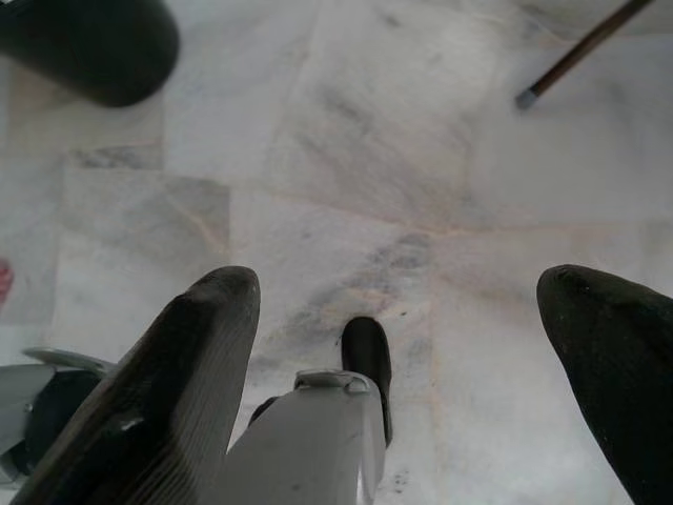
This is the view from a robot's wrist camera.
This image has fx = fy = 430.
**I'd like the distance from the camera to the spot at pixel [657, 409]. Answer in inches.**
2.5 inches.

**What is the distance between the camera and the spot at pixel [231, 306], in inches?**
3.1 inches.

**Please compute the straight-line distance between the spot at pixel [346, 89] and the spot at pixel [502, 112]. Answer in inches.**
10.0 inches.

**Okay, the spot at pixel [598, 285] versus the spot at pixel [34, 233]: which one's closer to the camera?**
The spot at pixel [598, 285].

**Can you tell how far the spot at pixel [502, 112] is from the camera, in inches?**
26.6 inches.

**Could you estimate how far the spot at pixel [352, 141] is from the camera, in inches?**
27.4 inches.

